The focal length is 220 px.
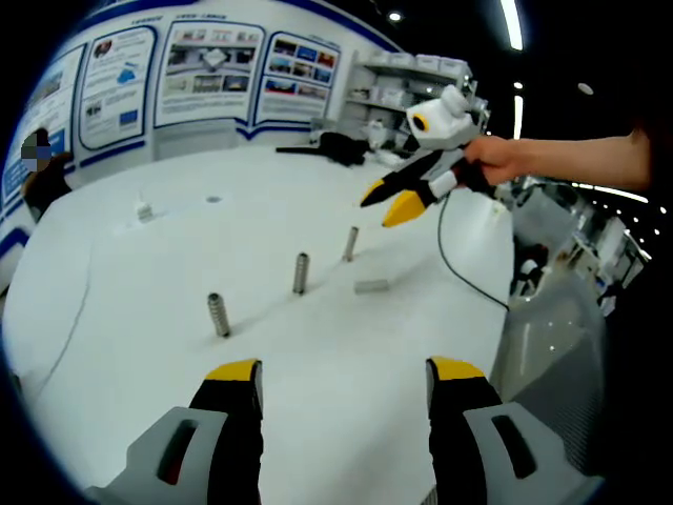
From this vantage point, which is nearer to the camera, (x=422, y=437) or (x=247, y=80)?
(x=422, y=437)

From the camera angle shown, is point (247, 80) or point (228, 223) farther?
point (247, 80)

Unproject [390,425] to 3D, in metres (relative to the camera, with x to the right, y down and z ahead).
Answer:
(0.047, 0.157, 0.161)

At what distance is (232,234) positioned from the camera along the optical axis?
347 millimetres

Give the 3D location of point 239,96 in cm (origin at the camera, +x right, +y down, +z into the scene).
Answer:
(-94.6, -150.7, 152.7)

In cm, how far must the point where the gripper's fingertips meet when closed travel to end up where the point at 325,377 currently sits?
10.0

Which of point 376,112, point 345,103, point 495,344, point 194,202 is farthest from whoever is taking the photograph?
point 376,112

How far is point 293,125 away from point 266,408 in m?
2.628

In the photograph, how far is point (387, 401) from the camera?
0.598ft

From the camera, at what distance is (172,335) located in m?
0.180

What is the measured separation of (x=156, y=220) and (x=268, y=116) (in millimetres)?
2115

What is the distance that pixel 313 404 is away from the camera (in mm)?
169

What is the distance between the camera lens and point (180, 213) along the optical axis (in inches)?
14.41

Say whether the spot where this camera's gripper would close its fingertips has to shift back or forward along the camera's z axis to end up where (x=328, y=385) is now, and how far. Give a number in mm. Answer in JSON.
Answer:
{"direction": "forward", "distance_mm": 72}

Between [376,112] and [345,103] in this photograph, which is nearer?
[345,103]

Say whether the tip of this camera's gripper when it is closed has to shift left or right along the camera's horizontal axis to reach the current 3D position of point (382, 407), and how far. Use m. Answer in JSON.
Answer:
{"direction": "right", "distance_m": 0.037}

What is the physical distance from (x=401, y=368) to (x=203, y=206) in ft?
1.516

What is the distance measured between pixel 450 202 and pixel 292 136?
209.4cm

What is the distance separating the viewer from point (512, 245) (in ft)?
2.076

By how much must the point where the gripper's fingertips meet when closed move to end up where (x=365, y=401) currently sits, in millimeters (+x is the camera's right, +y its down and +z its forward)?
(20, 78, 64)

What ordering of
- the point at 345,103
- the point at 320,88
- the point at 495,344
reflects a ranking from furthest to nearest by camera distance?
1. the point at 345,103
2. the point at 320,88
3. the point at 495,344

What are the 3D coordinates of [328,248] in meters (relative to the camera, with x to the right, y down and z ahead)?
(-0.019, -0.014, 0.369)

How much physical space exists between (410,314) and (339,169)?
0.682m

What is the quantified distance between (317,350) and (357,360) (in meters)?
0.043

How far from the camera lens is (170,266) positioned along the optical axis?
254mm

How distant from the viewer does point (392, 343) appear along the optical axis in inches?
9.54

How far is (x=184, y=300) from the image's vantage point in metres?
0.220
